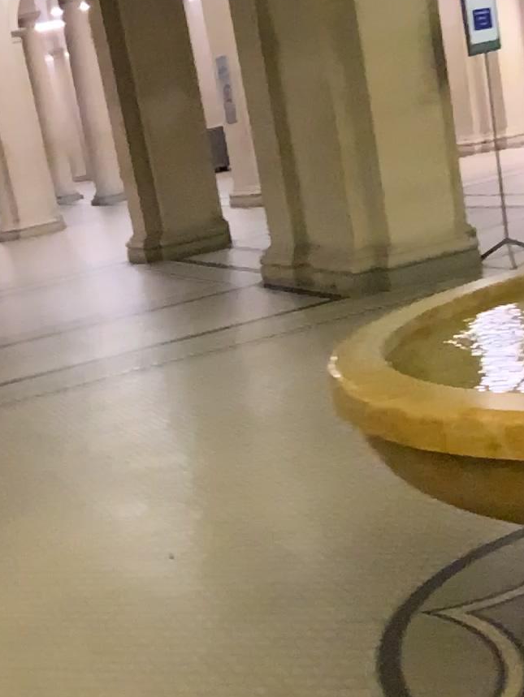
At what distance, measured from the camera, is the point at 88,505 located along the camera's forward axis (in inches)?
194

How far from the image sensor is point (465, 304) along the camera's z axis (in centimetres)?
357

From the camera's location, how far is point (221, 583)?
396 cm

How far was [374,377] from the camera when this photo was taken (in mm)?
2799

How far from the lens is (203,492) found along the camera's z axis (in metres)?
4.84

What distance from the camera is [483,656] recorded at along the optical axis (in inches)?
123

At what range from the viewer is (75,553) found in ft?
14.6
